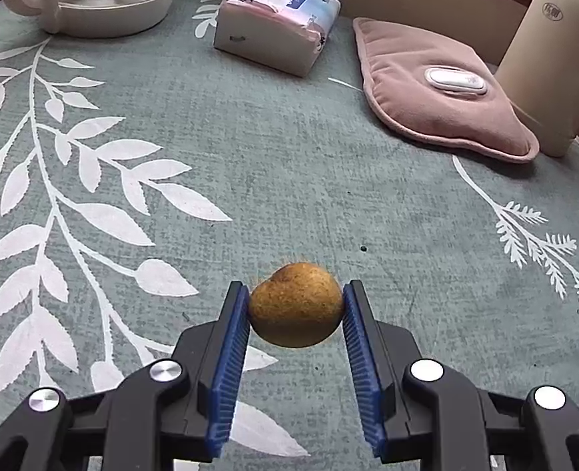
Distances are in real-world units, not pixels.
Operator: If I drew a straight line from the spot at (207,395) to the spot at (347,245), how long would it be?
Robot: About 15.9 cm.
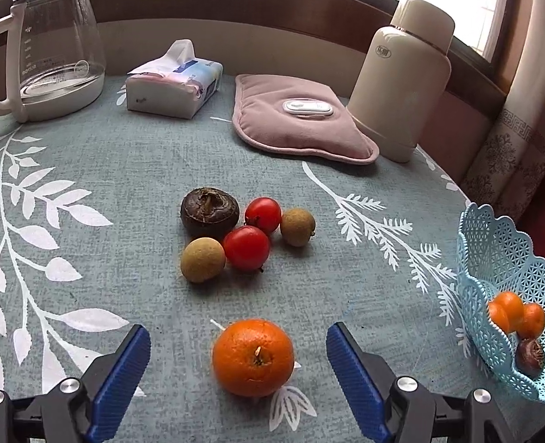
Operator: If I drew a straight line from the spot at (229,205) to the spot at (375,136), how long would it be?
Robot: About 27.5 cm.
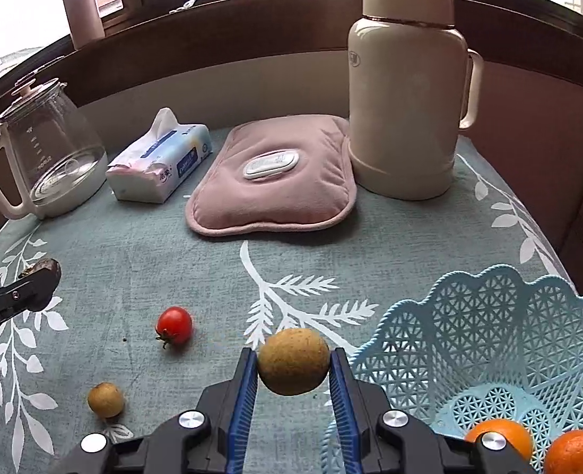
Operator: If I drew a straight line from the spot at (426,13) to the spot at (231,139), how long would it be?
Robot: About 30.6 cm.
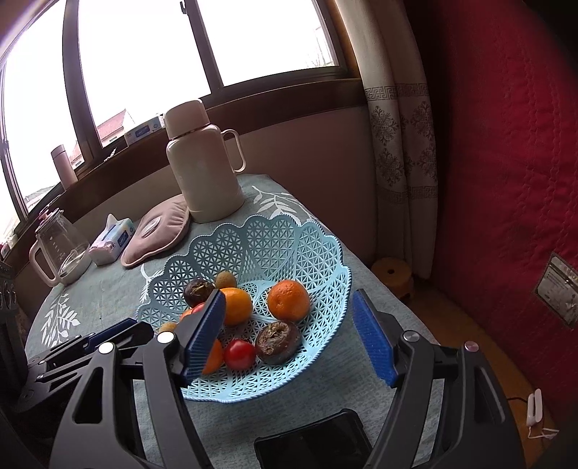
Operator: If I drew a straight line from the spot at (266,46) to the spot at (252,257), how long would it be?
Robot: About 82.4 cm.
